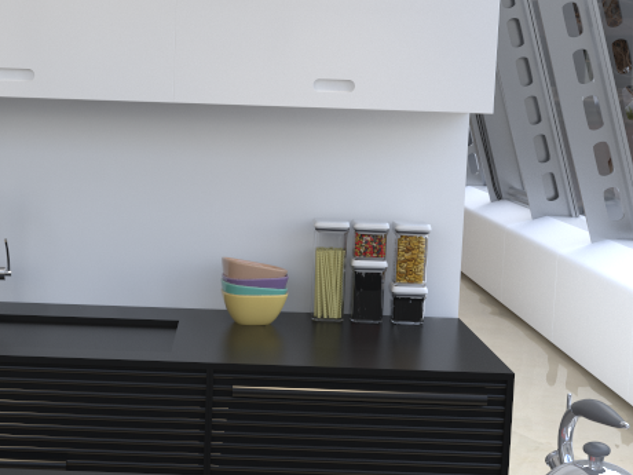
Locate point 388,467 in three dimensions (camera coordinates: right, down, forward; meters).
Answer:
(0.19, 0.60, 3.23)

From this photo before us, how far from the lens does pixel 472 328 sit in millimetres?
8612

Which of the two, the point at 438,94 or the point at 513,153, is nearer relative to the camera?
the point at 438,94

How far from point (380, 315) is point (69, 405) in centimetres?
111

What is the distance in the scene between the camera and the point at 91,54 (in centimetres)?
351

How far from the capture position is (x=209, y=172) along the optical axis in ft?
12.8

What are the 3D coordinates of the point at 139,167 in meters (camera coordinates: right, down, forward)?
(-0.57, -0.23, 3.90)

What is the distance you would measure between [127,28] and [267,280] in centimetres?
85

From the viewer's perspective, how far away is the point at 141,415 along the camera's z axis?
3.17 m

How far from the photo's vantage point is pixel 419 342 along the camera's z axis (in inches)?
141

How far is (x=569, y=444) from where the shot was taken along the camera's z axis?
6.73 feet

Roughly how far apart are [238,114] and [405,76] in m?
0.60

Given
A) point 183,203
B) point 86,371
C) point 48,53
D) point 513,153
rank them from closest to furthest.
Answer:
1. point 86,371
2. point 48,53
3. point 183,203
4. point 513,153

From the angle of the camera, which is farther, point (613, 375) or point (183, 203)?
point (613, 375)

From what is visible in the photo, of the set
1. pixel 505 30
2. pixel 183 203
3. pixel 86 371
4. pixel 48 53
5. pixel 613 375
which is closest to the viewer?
pixel 86 371

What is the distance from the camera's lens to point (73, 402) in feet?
10.3

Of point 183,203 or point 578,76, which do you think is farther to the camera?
point 578,76

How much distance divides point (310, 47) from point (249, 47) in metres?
0.18

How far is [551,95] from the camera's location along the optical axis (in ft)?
30.3

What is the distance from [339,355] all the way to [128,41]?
109 centimetres

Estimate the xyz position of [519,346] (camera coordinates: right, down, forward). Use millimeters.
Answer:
(1312, 707, 8051)

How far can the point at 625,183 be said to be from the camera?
7844 millimetres

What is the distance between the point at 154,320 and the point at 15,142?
0.74m
